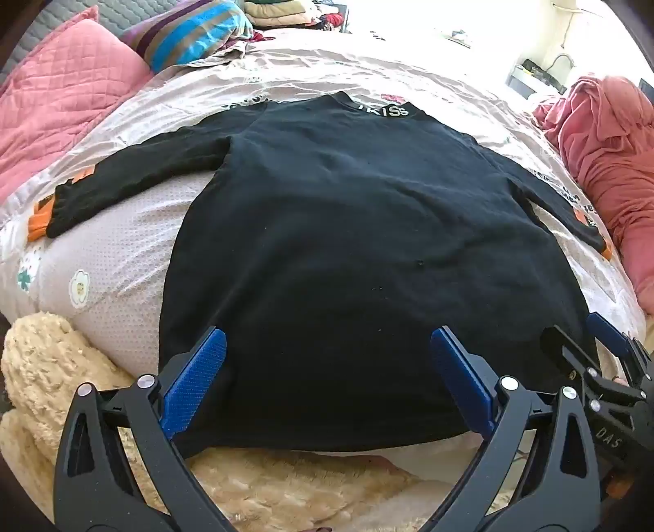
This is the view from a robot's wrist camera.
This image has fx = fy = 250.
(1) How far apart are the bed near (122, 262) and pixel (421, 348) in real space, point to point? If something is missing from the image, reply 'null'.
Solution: ~248 mm.
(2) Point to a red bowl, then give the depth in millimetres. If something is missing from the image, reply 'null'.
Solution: null
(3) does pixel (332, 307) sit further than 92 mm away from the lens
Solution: Yes.
